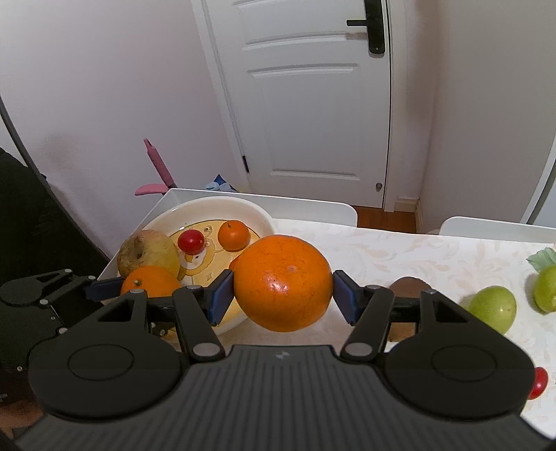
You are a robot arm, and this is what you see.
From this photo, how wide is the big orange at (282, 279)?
5.0 cm
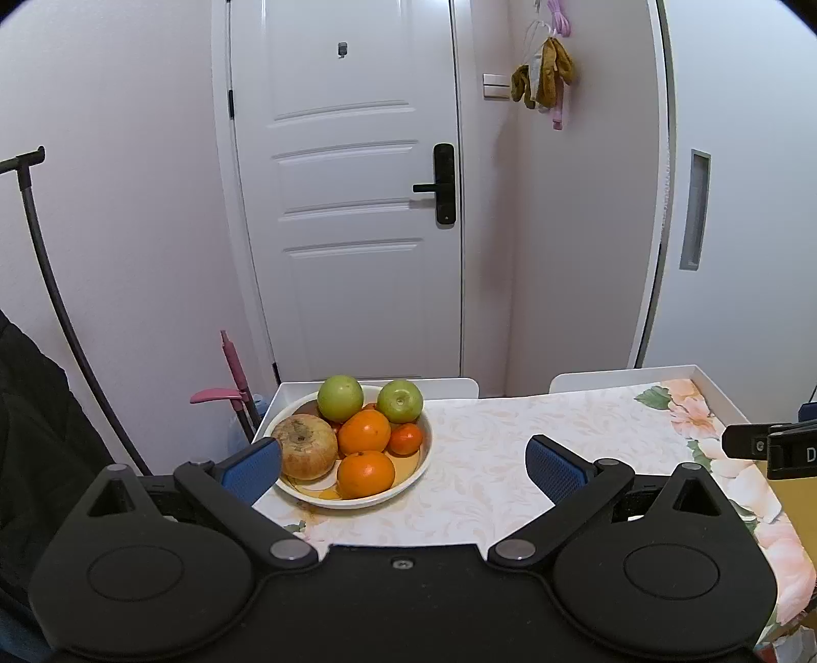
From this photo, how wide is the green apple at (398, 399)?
5.2 cm
